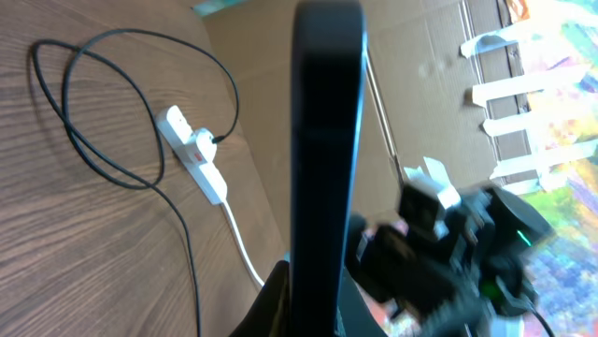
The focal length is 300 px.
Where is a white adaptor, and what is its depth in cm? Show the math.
Pixel: (192, 144)
Endpoints: (183, 163), (212, 142)
Size in pixels = sqrt((212 - 183)^2 + (163 - 142)^2) = 36 px
True size ≈ 6.3 cm
Depth = focal length * true size / size in pixels = 300 * 6.3 / 36 = 52.5 cm
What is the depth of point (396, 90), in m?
0.92
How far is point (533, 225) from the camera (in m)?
0.27
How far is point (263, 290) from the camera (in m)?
0.07
